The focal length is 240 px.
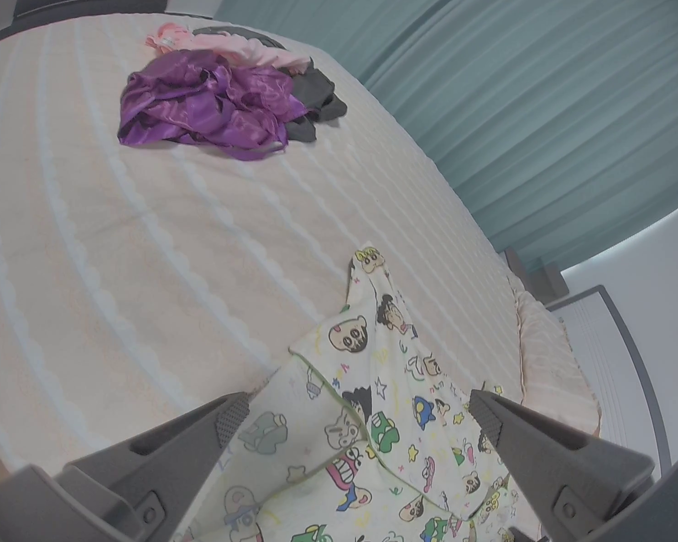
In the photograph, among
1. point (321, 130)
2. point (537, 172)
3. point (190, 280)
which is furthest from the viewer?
point (537, 172)

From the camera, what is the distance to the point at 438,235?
0.62 metres

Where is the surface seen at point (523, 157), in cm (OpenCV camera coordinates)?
(101.4, -65.2, 101.7)

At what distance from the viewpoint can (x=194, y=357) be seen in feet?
0.58

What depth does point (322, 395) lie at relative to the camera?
21.9cm

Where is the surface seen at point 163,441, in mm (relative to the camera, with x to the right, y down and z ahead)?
(-50, 46, 47)

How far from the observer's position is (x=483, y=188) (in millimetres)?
1224

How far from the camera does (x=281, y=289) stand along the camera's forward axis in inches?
10.17

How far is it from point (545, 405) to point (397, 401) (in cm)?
63.1

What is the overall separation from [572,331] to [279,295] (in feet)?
4.54

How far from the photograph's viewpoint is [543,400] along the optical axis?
49.2cm

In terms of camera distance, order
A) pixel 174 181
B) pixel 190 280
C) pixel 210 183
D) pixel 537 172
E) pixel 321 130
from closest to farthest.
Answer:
pixel 190 280
pixel 174 181
pixel 210 183
pixel 321 130
pixel 537 172

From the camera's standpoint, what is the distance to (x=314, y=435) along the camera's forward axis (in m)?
0.19

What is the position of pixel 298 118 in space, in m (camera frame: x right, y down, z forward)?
(-0.078, -0.281, 0.392)

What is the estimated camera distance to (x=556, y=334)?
0.78 metres

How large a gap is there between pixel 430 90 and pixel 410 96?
118 millimetres

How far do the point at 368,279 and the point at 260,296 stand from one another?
0.458ft

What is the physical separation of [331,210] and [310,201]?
0.04 metres

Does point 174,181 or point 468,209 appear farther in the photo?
point 468,209

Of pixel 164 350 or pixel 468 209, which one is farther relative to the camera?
pixel 468 209

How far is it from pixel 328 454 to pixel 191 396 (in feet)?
0.45

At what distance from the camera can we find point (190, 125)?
9.47 inches
